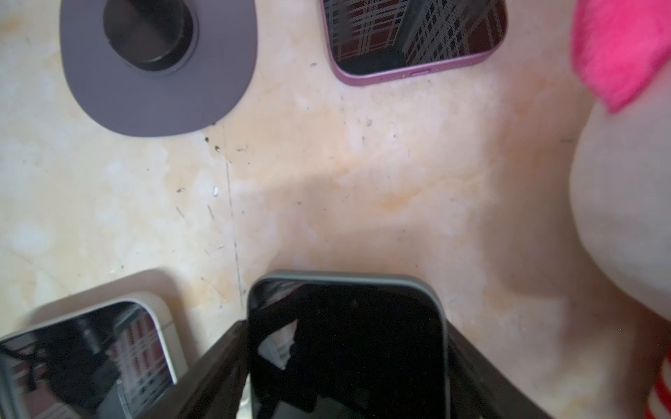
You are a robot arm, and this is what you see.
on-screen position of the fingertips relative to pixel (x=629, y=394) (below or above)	Above.
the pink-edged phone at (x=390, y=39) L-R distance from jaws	Right by 2.1 cm.
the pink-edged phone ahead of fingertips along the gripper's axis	5.5 cm.
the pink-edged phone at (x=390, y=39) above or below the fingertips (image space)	Above.
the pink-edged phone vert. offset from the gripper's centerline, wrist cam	Up by 10.2 cm.
